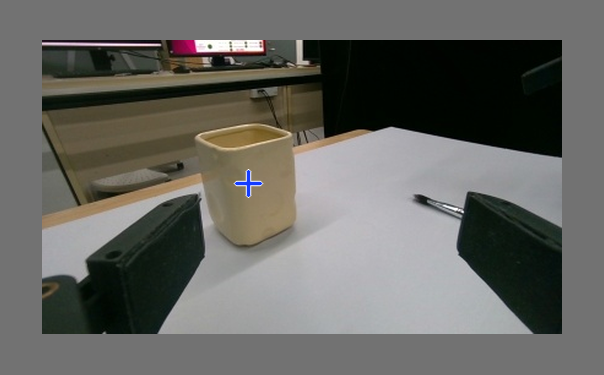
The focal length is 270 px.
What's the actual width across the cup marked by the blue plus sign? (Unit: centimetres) 9.6 cm
